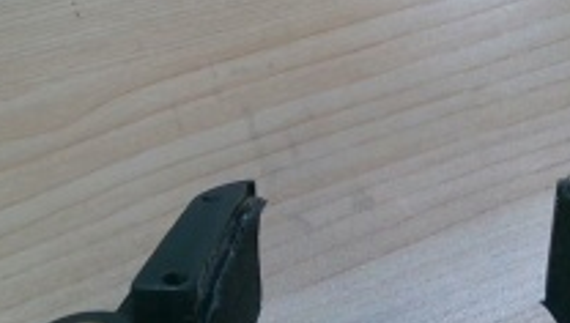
Point (135, 302) nearer to the lens than point (86, 34)?
yes
What's the camera-distance offset of point (546, 34) beyond point (215, 266), in m? Digits only.
0.10
Tell me the distance from the viewpoint to point (26, 138). (in m) Digits only.
0.17
i need the depth for point (560, 6)
(in m) Digits only.
0.18
does point (412, 9) sit further than 0.12 metres away from the lens
yes
Between point (560, 6) and point (215, 266), how far is it, in m? Digits only.
0.15
